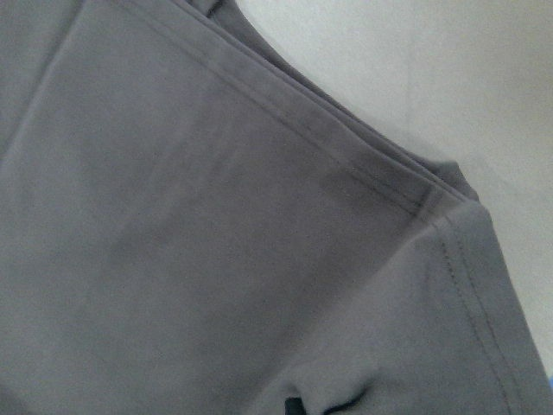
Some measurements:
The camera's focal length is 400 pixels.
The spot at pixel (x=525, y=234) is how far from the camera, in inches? Close to 8.6 in.
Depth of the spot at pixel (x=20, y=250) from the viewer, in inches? Around 11.5 in.
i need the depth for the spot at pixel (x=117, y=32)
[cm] That's 26.0 cm.
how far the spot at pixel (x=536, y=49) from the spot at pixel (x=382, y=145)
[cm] They're about 9.3 cm apart.
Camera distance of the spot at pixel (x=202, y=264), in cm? 25.9 cm.
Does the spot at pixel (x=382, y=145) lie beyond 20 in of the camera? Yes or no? No
